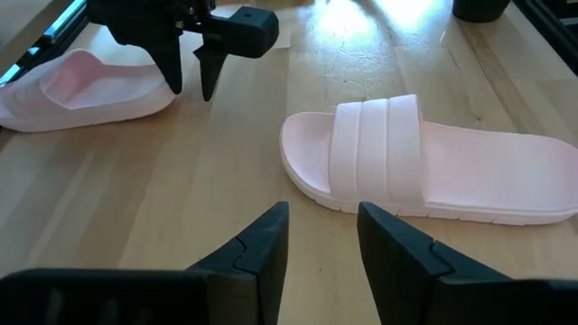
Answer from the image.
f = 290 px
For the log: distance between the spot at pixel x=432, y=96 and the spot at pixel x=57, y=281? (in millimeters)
374 mm
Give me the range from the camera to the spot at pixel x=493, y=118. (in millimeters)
310 mm
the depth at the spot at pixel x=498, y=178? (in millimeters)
244 mm
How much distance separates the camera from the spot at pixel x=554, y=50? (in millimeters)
373 mm
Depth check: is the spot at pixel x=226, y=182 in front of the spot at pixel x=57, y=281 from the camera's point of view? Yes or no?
No
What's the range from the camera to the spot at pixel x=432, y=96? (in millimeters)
341 mm
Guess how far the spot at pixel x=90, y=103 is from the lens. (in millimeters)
377 mm
